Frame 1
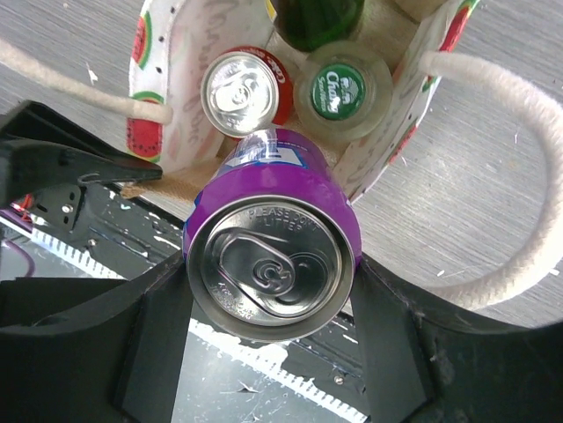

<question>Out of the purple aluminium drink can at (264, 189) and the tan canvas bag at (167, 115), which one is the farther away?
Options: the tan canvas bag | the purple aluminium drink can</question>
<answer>the tan canvas bag</answer>
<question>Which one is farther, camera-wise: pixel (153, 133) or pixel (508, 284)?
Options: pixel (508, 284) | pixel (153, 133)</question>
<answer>pixel (153, 133)</answer>
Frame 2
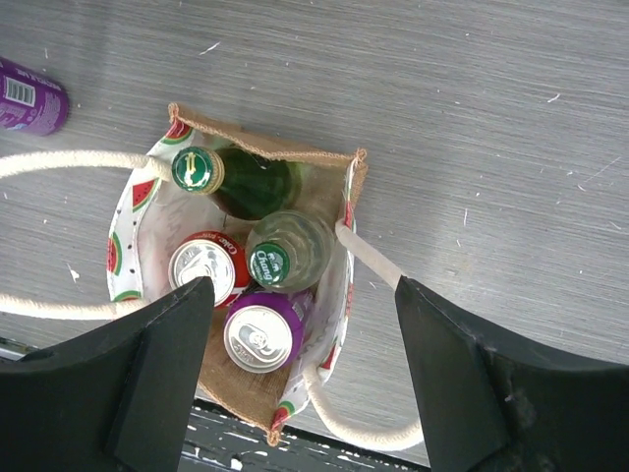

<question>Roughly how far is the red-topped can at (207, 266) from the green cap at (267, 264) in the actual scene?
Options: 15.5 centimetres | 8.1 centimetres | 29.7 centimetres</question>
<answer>8.1 centimetres</answer>
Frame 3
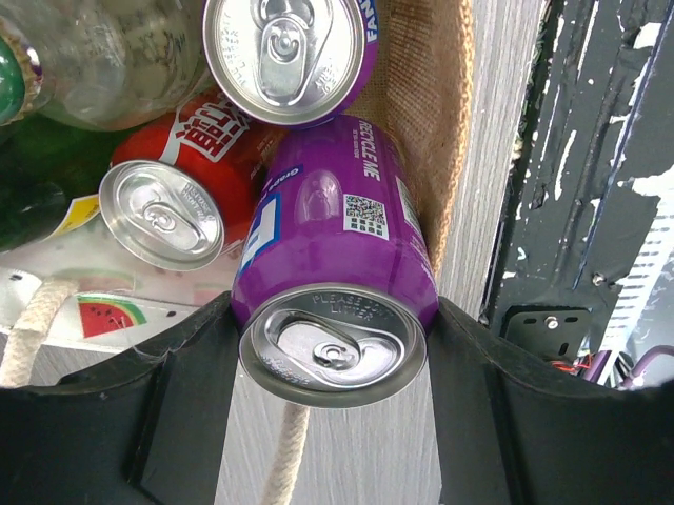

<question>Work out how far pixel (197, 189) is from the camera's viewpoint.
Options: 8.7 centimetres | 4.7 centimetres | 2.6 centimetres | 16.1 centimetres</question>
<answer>16.1 centimetres</answer>
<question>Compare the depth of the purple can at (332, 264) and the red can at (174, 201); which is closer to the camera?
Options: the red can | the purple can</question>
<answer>the purple can</answer>
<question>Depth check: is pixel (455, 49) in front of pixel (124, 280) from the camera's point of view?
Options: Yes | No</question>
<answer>Yes</answer>
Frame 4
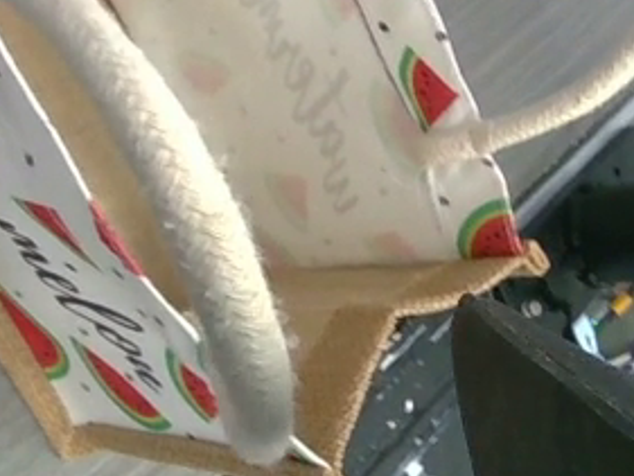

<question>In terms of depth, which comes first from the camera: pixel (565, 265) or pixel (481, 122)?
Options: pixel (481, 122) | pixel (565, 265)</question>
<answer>pixel (481, 122)</answer>
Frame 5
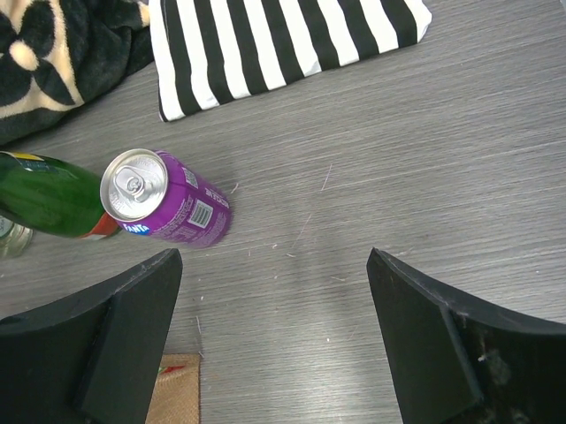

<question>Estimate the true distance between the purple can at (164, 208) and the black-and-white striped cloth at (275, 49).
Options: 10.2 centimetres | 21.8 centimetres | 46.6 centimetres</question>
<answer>21.8 centimetres</answer>
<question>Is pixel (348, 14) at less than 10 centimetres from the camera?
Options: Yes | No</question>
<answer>No</answer>
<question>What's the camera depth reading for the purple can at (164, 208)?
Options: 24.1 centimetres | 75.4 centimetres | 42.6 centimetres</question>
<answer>24.1 centimetres</answer>
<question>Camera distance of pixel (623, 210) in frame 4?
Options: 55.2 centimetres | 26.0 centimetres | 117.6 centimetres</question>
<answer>55.2 centimetres</answer>
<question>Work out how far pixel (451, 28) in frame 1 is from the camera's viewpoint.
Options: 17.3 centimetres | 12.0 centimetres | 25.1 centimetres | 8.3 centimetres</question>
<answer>17.3 centimetres</answer>
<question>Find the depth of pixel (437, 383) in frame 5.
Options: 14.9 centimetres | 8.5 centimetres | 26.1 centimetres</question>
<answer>8.5 centimetres</answer>
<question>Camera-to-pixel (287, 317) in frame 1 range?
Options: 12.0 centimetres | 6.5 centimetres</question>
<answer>12.0 centimetres</answer>
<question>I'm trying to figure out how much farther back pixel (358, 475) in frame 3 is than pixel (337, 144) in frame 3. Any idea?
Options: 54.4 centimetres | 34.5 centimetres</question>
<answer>34.5 centimetres</answer>
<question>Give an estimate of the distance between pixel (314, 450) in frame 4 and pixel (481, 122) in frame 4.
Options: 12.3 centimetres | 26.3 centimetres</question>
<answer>12.3 centimetres</answer>
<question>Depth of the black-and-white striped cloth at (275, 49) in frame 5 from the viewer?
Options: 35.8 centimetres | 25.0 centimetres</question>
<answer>35.8 centimetres</answer>
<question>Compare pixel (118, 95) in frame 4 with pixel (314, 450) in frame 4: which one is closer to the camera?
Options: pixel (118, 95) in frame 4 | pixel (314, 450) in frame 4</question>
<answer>pixel (118, 95) in frame 4</answer>
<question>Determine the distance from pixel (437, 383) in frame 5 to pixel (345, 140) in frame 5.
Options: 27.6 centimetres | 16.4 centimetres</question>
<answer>27.6 centimetres</answer>
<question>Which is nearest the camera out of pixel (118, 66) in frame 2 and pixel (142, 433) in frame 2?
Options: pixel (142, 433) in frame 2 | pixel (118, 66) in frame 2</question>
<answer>pixel (142, 433) in frame 2</answer>
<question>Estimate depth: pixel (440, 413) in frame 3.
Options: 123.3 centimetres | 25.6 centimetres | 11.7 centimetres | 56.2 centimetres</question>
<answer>11.7 centimetres</answer>
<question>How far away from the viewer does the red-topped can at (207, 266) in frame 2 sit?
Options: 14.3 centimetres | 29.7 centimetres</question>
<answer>29.7 centimetres</answer>
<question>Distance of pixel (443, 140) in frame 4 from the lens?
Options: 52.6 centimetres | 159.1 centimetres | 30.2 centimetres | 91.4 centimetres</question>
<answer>30.2 centimetres</answer>
